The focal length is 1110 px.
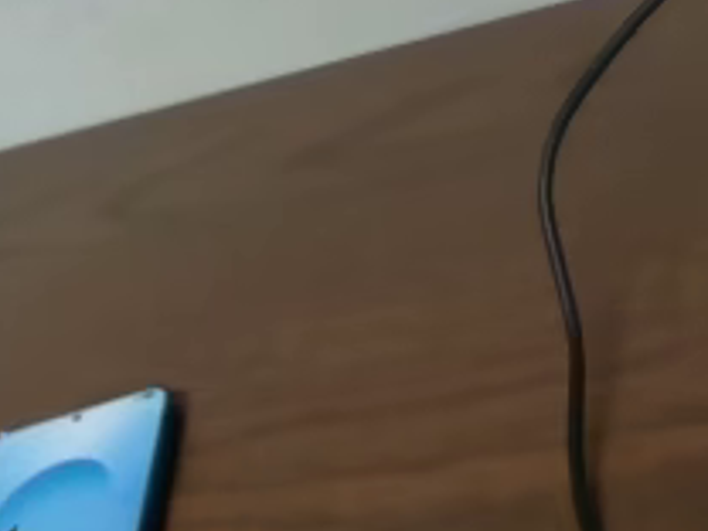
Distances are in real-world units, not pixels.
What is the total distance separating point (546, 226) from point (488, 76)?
0.148 meters

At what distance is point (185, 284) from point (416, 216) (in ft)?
0.341

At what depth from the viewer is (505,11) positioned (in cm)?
59.9

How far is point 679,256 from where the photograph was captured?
385mm

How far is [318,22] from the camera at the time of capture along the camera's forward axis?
2.007 ft

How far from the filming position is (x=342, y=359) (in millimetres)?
408

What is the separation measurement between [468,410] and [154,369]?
5.44 inches

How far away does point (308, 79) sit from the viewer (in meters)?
0.616

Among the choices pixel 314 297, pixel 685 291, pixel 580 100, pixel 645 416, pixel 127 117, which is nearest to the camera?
pixel 645 416

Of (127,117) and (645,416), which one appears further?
(127,117)

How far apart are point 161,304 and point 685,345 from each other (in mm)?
226

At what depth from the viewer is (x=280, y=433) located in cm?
38.6

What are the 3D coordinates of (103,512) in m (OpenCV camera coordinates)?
(-0.080, 0.080, 0.382)

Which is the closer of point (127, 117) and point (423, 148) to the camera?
point (423, 148)

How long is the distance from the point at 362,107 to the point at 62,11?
0.598 ft

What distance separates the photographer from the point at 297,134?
0.565m

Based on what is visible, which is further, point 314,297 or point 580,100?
point 580,100

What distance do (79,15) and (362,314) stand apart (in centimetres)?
29.5

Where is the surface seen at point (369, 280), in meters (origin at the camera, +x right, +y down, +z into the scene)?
(0.008, 0.006, 0.440)

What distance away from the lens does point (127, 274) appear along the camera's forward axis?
0.509 m

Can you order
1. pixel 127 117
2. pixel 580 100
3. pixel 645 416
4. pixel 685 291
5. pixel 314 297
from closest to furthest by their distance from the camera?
pixel 645 416 → pixel 685 291 → pixel 314 297 → pixel 580 100 → pixel 127 117

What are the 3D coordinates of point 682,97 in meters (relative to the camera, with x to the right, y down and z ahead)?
(0.146, -0.074, 0.473)

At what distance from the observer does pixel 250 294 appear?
1.516 feet
